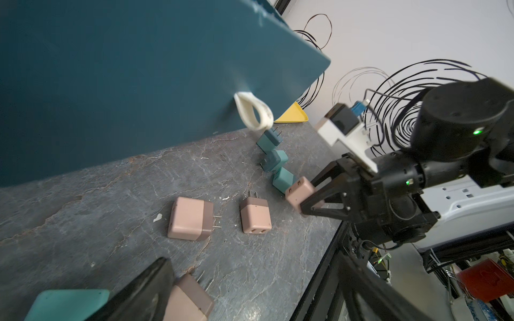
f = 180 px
Distance of the dusty pink cube-shaped plug seen at x=256, y=218 from the gripper fingertips in centimetres?
16.7 cm
